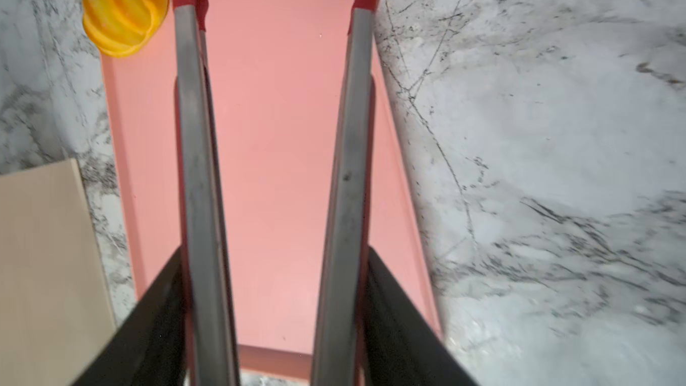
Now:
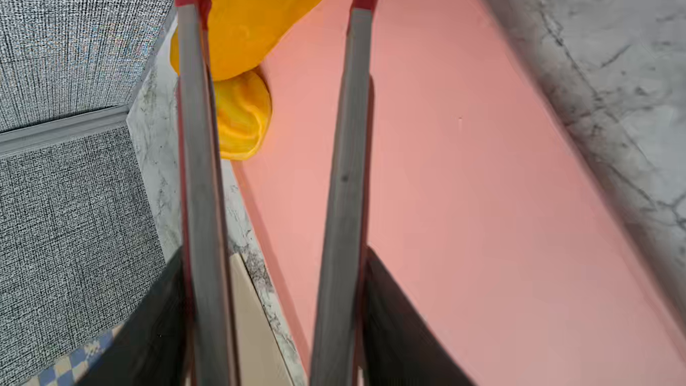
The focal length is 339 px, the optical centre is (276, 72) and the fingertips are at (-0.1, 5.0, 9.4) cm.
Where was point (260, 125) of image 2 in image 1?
[152, 23]
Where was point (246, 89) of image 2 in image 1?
out of view
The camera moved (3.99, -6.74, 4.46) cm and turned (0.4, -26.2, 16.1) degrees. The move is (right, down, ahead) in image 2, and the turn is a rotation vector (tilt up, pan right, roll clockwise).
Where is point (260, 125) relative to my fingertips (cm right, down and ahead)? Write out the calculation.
Same point in image 1: (152, 23)
Lens distortion: small, but non-square pixels can throw off triangulation
Depth by eye ≈ 28.2 cm
Right of the camera ≈ -1.4 cm
Down from the camera ≈ 4.2 cm
From the fingertips = (right, down, depth) − fingertips = (-1.4, 4.2, 28.2) − (-0.1, 5.0, 9.4) = (-1.3, -0.8, 18.8) cm
Between the fingers? no
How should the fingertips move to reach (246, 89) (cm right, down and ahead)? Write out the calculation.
Same point in image 1: out of view, so can't triangulate
Depth by eye ≈ 27.5 cm
Right of the camera = (x − centre x) × depth ÷ focal length = (246 − 276) × 27.5 ÷ 339 = -2.4 cm
Down from the camera = (y − centre y) × depth ÷ focal length = (89 − 72) × 27.5 ÷ 339 = 1.4 cm
From the fingertips = (right, down, depth) − fingertips = (-2.4, 1.4, 27.5) − (-0.1, 5.0, 9.4) = (-2.3, -3.6, 18.1) cm
Between the fingers? no
